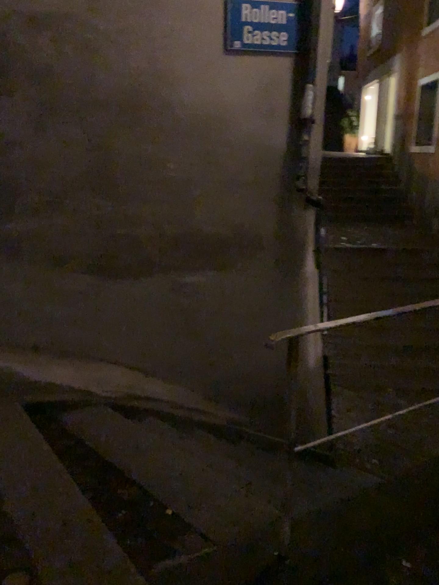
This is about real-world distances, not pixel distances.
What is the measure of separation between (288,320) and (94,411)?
5.26 feet

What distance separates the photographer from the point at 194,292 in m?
3.51

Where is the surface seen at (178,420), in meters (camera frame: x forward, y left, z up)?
(3.18, 0.26, -0.88)

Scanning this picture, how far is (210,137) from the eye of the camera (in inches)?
126

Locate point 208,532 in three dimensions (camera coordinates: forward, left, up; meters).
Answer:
(1.92, 0.04, -0.97)

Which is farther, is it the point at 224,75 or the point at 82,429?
the point at 224,75

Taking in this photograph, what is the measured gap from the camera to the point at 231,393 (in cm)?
379

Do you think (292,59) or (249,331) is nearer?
(292,59)

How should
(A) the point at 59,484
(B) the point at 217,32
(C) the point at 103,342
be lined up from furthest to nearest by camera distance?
1. (C) the point at 103,342
2. (B) the point at 217,32
3. (A) the point at 59,484

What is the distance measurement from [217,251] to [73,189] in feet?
3.45

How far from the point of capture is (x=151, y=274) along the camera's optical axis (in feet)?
11.2

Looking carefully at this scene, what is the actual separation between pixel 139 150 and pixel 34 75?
0.74 m

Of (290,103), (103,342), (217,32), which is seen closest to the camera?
(217,32)

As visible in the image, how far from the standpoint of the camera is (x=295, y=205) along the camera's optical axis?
3.46 metres

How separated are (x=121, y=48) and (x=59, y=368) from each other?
207cm

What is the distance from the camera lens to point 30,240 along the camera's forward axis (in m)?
3.18

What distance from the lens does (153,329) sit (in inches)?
139

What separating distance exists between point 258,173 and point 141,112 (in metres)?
0.87

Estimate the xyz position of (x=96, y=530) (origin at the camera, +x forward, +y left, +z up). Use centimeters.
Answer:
(178, 45, -90)

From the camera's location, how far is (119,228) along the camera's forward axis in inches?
128

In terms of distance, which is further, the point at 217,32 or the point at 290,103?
the point at 290,103

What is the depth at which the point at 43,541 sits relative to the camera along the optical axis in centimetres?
169

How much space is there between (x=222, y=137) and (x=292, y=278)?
1145 millimetres
